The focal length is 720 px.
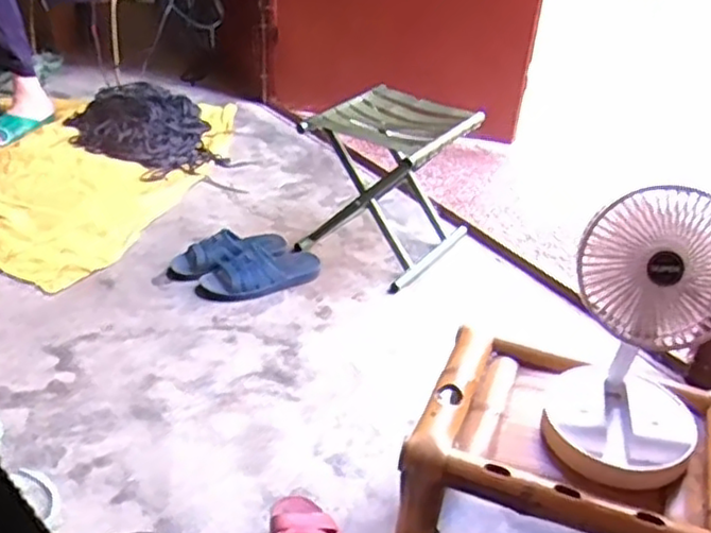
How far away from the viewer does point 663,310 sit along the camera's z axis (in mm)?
719

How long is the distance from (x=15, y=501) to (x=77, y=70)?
2396 mm

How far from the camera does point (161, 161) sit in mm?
1911

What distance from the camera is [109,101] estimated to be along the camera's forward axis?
6.810ft

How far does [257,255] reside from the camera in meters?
1.443

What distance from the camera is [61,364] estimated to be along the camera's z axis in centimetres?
124.0

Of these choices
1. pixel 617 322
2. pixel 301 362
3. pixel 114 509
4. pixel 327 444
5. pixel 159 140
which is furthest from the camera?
pixel 159 140

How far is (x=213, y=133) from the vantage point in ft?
6.898

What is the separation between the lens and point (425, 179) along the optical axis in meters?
2.007

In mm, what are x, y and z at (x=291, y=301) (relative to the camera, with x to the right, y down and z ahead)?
(-127, 68, 1435)

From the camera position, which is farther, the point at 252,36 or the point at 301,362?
the point at 252,36

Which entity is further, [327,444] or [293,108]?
[293,108]

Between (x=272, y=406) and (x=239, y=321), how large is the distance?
0.245 m

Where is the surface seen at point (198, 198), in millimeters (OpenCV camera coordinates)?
(-386, -169, 1784)

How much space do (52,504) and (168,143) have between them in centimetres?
115.2

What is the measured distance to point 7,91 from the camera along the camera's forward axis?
2.165m

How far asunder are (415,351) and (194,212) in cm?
73.1

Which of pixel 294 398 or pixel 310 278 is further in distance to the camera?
pixel 310 278

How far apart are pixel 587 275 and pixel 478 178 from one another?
126.9 cm

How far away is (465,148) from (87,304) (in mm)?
1214

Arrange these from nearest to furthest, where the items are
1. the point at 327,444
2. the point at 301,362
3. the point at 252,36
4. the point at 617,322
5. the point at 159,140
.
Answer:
the point at 617,322 < the point at 327,444 < the point at 301,362 < the point at 159,140 < the point at 252,36

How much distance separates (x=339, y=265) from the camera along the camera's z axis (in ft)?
5.090

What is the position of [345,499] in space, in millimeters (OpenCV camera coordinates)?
(-14, 333, 1032)
